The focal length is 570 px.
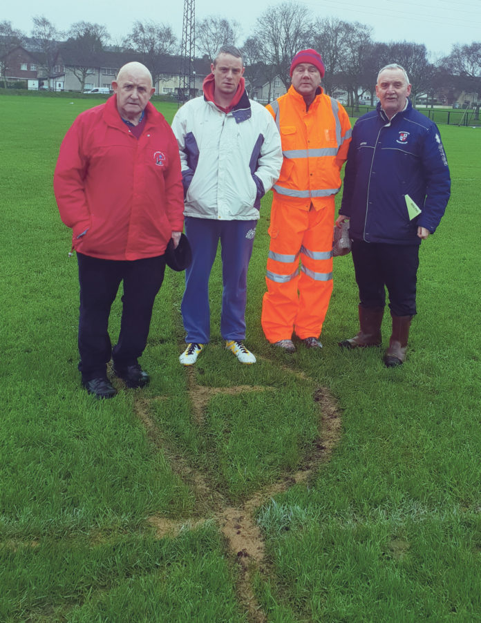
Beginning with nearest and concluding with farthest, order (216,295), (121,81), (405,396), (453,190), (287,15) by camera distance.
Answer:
(121,81) → (405,396) → (216,295) → (453,190) → (287,15)

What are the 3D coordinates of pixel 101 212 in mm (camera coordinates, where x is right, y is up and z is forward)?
(-808, 576, 3285)

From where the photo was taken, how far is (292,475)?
3.01 metres

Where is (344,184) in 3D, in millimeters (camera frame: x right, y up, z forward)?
(826, 1007, 4496)

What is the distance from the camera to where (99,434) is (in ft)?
10.6

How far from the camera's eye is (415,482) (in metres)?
2.90

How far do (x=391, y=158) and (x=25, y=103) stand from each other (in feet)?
144

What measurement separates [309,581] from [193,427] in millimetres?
1321

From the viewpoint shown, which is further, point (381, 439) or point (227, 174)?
point (227, 174)

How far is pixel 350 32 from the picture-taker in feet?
214

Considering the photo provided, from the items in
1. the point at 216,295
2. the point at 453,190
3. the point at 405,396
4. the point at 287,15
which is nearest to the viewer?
the point at 405,396

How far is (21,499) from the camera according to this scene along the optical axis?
2654 mm

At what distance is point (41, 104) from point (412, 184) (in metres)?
43.0

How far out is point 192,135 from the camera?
3.87 m

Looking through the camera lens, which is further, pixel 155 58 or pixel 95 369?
pixel 155 58

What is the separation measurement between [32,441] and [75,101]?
177 ft

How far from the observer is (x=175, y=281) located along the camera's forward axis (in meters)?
6.64

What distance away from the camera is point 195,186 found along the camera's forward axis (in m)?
3.94

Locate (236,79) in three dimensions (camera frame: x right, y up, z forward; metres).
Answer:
(-0.03, 1.56, 3.80)

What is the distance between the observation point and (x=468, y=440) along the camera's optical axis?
3.32 m

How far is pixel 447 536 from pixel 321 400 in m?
1.41

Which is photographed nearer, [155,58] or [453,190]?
[453,190]

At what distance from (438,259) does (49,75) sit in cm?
8136
